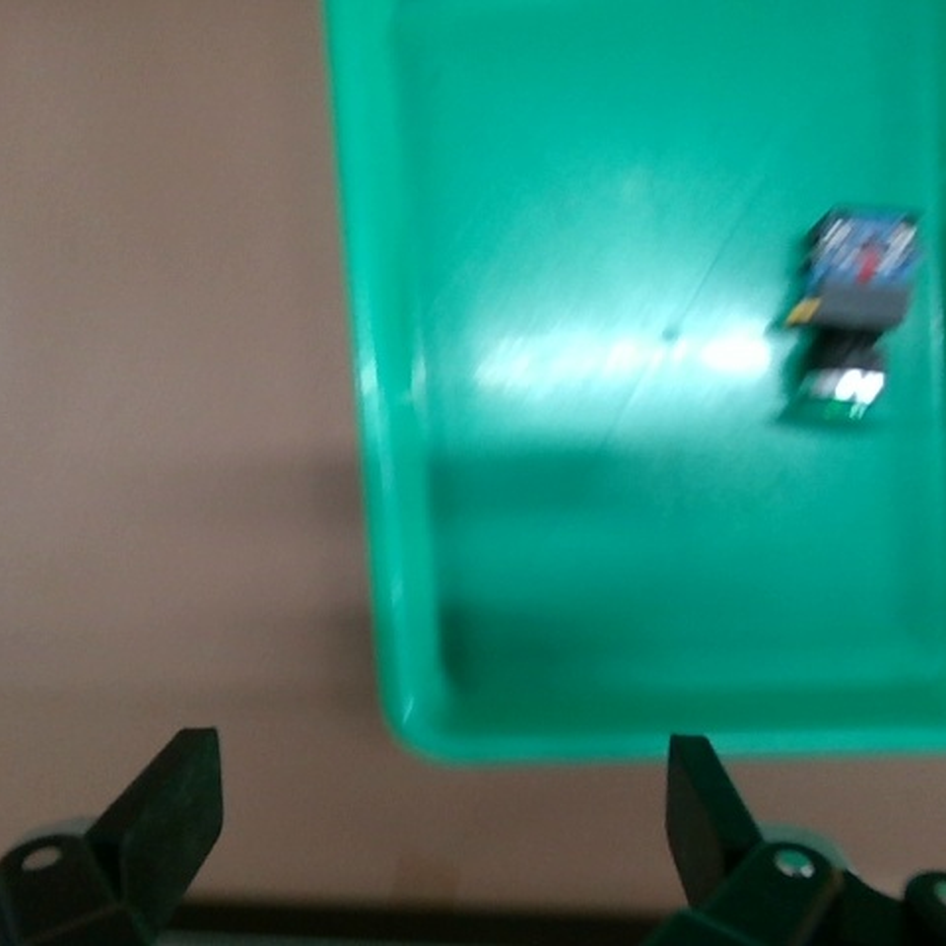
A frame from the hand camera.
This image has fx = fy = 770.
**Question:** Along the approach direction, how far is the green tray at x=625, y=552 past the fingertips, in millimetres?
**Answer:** 159

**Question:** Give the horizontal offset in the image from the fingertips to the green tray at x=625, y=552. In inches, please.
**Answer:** 2.5 to the right

